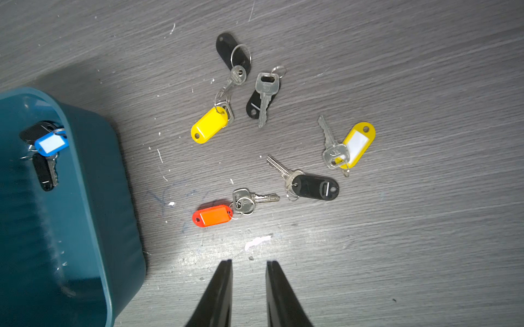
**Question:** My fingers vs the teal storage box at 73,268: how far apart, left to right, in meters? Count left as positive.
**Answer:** +0.250

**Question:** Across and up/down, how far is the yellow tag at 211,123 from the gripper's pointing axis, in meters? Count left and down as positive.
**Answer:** +0.049, -0.035

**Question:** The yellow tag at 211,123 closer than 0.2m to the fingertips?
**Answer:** Yes.

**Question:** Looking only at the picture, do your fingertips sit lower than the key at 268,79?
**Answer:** Yes.

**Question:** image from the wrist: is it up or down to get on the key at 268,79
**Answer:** up

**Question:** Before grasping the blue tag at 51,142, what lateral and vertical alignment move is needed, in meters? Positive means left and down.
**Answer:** +0.253, -0.010

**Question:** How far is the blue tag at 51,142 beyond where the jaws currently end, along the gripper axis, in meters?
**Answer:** 0.149

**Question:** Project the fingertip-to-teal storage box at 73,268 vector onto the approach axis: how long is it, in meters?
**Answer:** 0.100

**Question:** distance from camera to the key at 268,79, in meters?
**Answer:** 0.199

